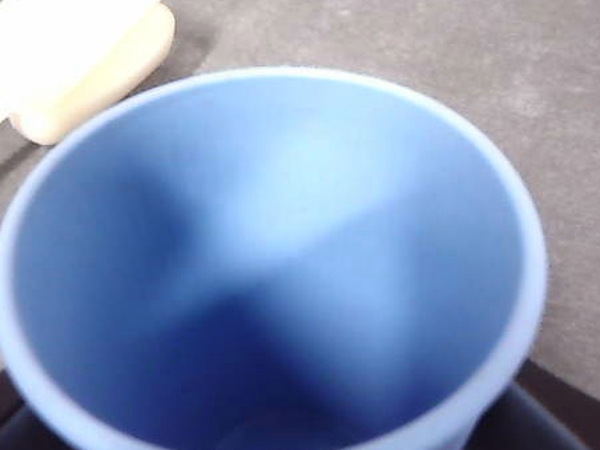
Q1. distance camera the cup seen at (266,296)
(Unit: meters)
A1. Depth: 0.136 meters.

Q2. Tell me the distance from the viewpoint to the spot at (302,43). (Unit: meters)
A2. It's roughly 0.272 meters from the lens.

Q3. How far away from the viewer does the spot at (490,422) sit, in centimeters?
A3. That's 10.8 centimeters.

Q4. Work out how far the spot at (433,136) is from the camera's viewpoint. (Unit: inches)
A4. The depth is 3.9 inches.

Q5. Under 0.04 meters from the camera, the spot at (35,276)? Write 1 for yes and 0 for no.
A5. 0

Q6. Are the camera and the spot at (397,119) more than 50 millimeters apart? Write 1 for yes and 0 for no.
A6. 1

